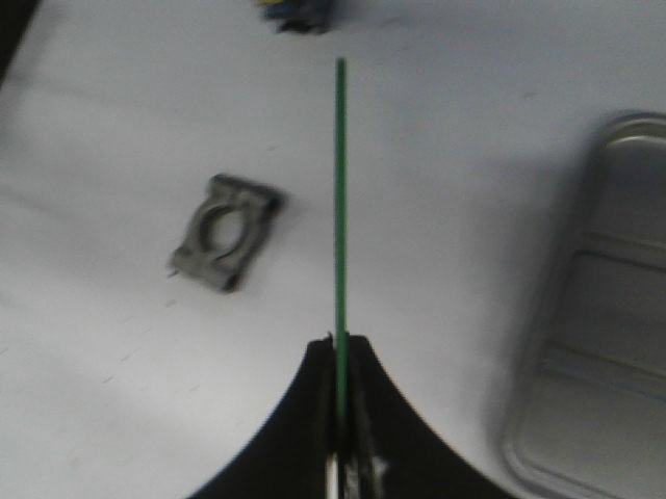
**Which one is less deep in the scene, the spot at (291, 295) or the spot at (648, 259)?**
The spot at (648, 259).

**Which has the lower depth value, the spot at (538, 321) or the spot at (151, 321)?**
The spot at (538, 321).

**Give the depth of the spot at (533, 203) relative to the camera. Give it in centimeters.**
21.1 cm.

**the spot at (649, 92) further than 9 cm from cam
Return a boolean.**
True

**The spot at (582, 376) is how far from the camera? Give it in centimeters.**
18.8 cm.

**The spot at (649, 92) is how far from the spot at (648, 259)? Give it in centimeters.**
6.7 cm.

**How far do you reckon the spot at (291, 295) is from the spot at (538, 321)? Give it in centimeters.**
10.9 cm.

